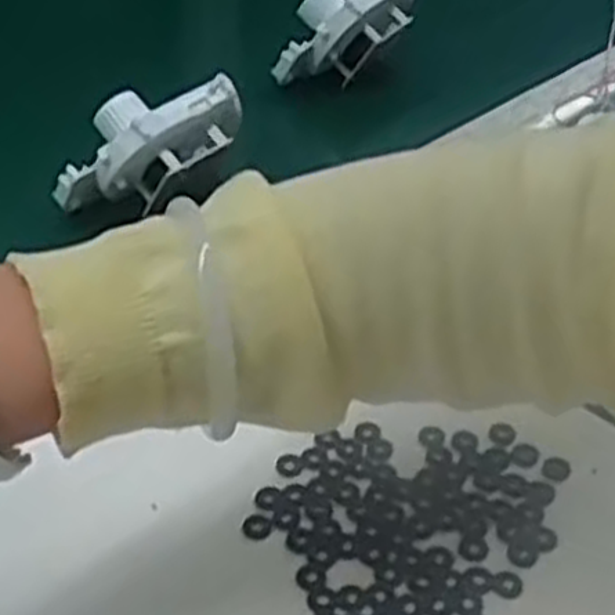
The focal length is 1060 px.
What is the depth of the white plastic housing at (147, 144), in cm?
54.7
